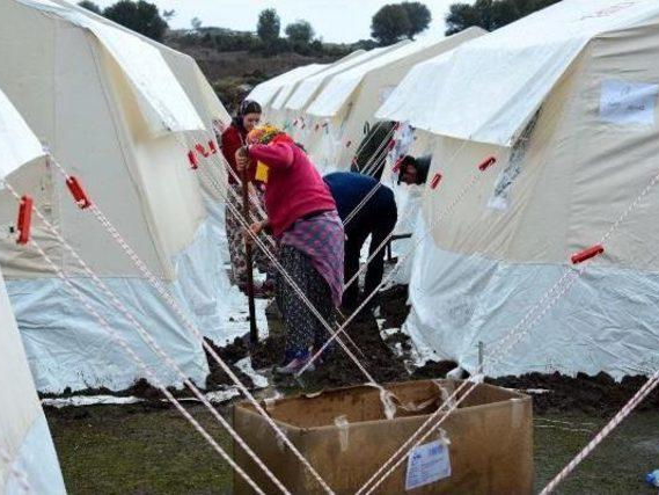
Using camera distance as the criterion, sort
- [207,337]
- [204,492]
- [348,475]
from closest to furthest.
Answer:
[348,475], [204,492], [207,337]

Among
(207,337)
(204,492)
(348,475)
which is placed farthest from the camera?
(207,337)

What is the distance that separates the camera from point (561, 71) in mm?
5715

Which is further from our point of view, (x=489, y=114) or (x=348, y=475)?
(x=489, y=114)

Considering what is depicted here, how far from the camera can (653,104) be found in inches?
223

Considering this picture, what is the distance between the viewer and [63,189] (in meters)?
5.66

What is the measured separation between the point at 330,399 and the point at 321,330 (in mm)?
2132

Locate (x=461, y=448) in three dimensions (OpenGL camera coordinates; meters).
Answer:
(0.50, -0.76, -3.82)

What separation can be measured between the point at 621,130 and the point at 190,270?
10.7 feet

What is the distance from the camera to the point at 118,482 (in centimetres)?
447

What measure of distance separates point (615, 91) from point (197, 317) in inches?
124

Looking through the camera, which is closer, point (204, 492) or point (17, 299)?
point (204, 492)

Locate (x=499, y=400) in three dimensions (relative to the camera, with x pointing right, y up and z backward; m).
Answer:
(0.69, -0.62, -4.10)

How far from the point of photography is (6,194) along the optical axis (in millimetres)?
5551

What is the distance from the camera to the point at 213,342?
6.89 metres

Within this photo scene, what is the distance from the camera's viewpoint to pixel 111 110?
5.71 meters

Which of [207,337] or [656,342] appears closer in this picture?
[656,342]

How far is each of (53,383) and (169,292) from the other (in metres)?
0.82

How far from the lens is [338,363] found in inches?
249

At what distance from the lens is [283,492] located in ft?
11.6

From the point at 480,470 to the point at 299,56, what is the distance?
5241 cm

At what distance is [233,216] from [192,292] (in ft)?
4.94

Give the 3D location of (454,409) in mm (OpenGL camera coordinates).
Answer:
(470, -609, -3782)
